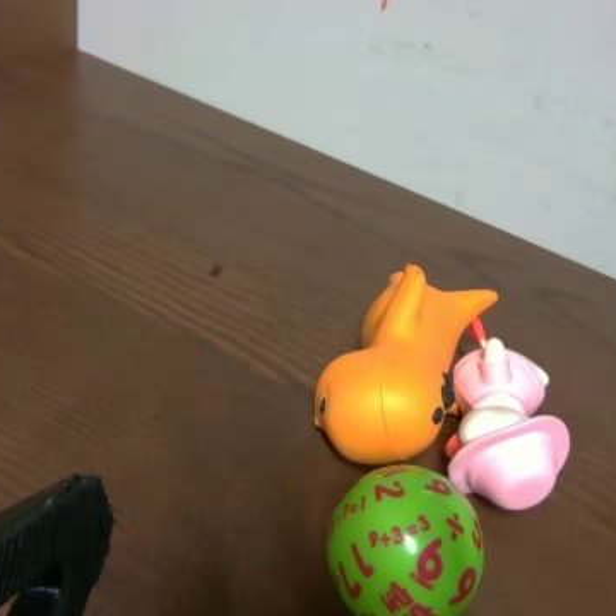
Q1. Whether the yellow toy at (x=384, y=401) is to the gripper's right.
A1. Yes

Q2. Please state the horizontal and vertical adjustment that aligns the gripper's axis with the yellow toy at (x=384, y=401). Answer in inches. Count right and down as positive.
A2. (0.4, 3.5)

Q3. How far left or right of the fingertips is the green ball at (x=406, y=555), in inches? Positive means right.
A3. 0.7

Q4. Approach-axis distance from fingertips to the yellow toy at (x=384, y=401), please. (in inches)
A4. 6.1

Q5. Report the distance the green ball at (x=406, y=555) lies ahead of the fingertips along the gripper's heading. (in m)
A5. 0.077

